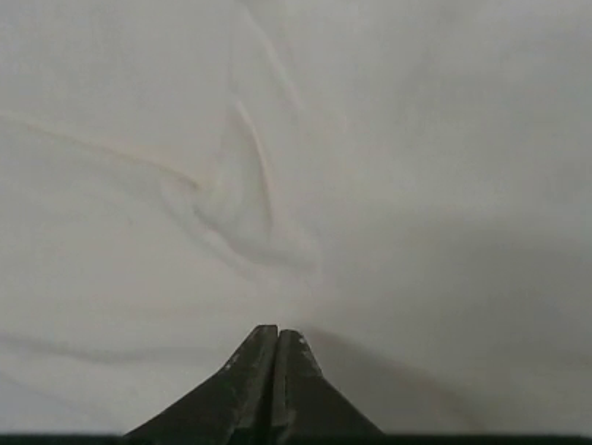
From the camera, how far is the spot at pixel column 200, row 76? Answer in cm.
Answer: Looks like 18 cm.
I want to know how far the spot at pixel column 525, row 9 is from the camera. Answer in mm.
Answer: Approximately 143 mm.
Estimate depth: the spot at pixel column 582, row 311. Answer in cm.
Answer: 14 cm.
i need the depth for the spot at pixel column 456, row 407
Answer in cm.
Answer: The spot at pixel column 456, row 407 sits about 16 cm away.
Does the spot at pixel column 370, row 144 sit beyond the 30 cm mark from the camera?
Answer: no
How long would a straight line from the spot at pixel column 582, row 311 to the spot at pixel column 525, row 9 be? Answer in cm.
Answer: Just about 8 cm.
